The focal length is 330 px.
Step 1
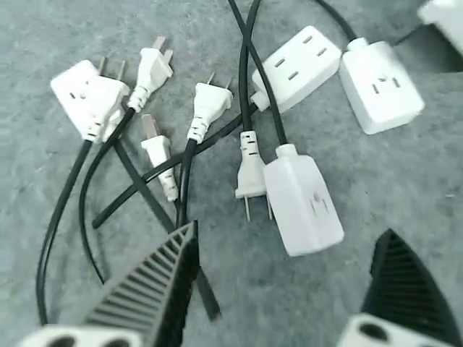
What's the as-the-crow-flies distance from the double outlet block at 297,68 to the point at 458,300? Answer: about 15.3 cm
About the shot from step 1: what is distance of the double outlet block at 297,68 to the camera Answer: about 19.4 cm
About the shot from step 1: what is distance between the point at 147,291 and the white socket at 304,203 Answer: about 10.0 cm
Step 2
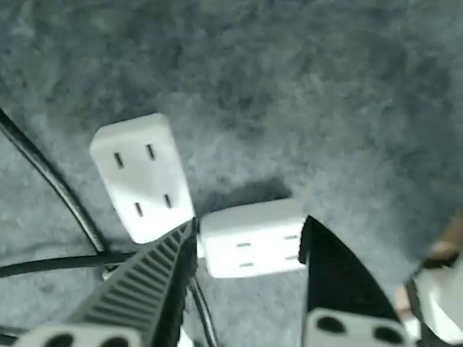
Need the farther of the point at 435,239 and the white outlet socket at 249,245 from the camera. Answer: the point at 435,239
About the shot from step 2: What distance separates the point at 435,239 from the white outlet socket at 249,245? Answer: about 11.8 cm
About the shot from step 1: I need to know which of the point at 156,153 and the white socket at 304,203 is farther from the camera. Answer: the point at 156,153
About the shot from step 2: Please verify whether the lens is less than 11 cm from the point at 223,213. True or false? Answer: false
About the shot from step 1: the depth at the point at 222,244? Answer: about 19.2 cm
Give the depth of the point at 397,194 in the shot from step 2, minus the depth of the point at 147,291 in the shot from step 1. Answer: 8.9 cm
